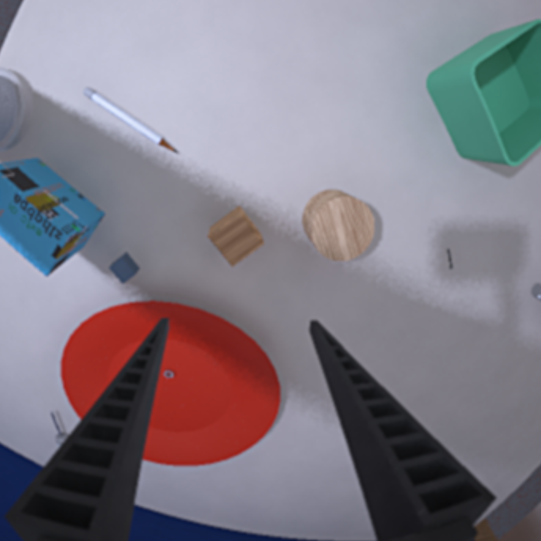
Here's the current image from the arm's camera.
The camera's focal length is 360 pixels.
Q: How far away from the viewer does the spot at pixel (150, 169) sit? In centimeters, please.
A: 30.8 cm
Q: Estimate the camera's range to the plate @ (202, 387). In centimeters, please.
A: 39.9 cm
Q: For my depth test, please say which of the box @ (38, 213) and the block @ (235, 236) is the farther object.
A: the block
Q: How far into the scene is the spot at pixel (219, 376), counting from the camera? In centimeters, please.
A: 39.5 cm
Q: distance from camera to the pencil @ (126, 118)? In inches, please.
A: 11.1 in
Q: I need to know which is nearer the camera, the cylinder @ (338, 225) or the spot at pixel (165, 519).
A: the cylinder @ (338, 225)
